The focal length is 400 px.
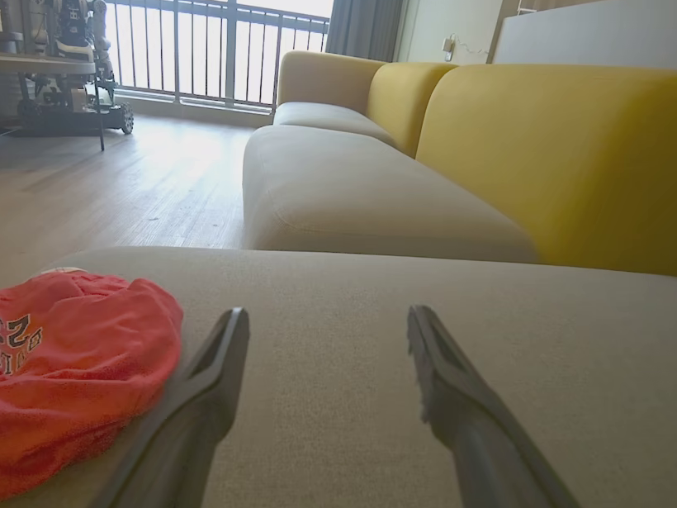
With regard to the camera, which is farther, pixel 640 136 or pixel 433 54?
pixel 433 54

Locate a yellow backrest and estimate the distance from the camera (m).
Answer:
(581,152), 0.812 m

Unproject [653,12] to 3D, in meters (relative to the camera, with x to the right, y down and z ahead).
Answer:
(0.812, -0.623, 1.065)

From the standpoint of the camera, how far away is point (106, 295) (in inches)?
11.71

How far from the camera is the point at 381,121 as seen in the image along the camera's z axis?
7.914ft

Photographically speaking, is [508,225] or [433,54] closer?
[508,225]

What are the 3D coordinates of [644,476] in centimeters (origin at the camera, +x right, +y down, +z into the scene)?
(20.5, 14.8, 25.7)

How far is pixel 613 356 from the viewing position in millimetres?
371

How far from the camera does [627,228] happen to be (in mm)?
774

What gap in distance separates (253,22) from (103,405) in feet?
13.51

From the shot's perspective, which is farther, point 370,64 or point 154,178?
point 370,64

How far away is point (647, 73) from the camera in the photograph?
75.4cm

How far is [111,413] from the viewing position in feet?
0.66

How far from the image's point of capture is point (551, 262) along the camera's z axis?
855 mm

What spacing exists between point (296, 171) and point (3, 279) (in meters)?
0.84

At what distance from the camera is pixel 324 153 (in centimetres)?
121.1

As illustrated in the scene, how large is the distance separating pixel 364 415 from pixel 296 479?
66mm

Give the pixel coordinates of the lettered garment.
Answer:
(35, 373)

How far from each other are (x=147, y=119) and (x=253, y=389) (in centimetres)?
373.8
